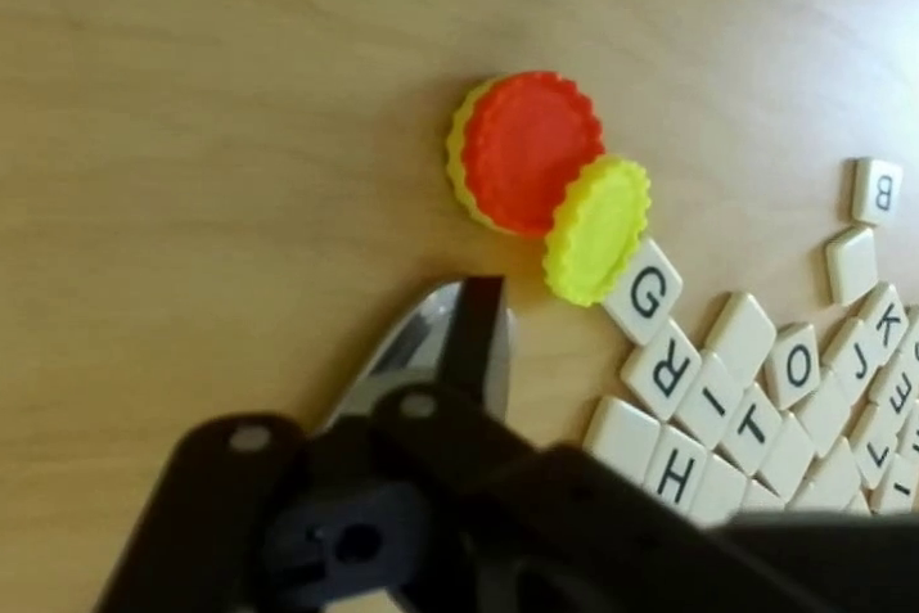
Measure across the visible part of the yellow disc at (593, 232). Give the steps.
Actual size ~ 3.1 cm
Edges: (561, 298), (630, 160)
Apparent size = sqrt((630 - 561)**2 + (298 - 160)**2) = 154 px
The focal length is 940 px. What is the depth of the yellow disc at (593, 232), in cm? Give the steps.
Distance = focal length * actual size / apparent size = 940 * 3.1 / 154 = 18.9 cm
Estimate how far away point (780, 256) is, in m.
0.250
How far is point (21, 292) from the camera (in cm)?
13.2
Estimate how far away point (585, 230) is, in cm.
18.3
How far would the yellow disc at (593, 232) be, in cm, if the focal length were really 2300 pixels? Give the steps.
Distance = focal length * actual size / apparent size = 2300 * 3.1 / 154 = 46.3 cm
